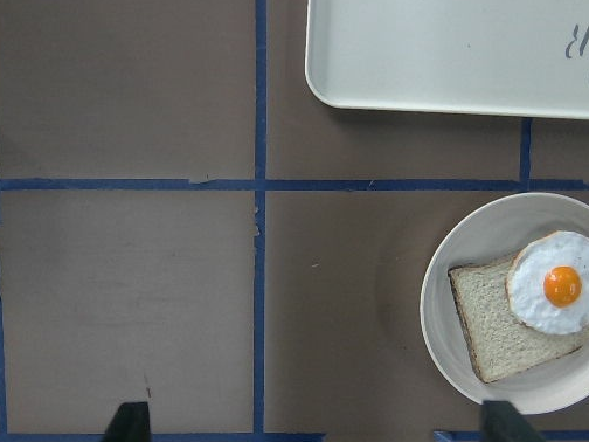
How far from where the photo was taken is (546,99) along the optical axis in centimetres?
49.8

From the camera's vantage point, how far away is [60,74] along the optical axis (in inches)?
18.45

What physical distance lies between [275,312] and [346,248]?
0.290 feet

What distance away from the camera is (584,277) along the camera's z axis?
0.49 meters

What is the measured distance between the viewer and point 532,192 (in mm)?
508

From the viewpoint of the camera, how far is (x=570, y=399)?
499 millimetres

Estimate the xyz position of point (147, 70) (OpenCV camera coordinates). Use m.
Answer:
(-0.130, -0.133, 0.473)

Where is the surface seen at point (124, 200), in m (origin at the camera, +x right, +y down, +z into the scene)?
(-0.153, -0.018, 0.482)

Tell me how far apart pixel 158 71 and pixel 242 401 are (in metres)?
0.31

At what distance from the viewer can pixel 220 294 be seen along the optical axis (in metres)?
0.50

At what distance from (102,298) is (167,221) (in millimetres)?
93

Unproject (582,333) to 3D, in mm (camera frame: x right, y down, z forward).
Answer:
(260, 102, 502)

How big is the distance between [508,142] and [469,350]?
0.19m

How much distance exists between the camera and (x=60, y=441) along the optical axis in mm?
498

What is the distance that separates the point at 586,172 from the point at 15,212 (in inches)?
20.45

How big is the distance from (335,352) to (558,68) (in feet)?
1.07

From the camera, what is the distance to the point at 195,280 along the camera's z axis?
49.3 centimetres

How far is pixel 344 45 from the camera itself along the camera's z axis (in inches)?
18.91
